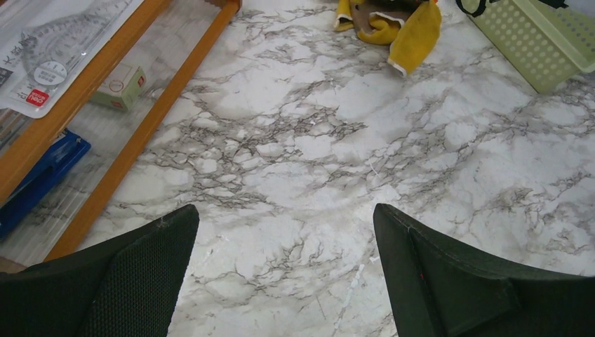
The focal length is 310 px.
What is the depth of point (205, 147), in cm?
43.3
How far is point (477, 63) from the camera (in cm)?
59.8
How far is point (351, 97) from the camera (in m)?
0.51
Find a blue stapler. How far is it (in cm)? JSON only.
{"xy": [69, 147], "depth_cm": 36.5}
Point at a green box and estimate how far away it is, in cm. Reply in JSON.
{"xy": [116, 95], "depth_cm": 38.6}
